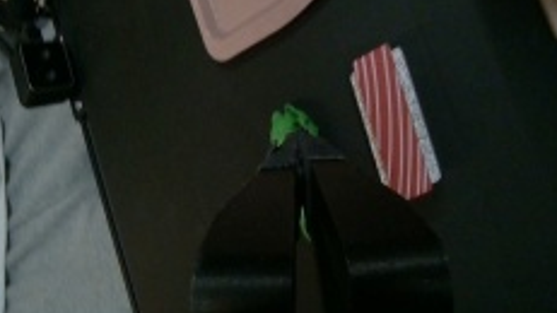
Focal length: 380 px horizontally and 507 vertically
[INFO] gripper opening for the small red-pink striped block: 36 millimeters
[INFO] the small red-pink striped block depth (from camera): 244 millimeters
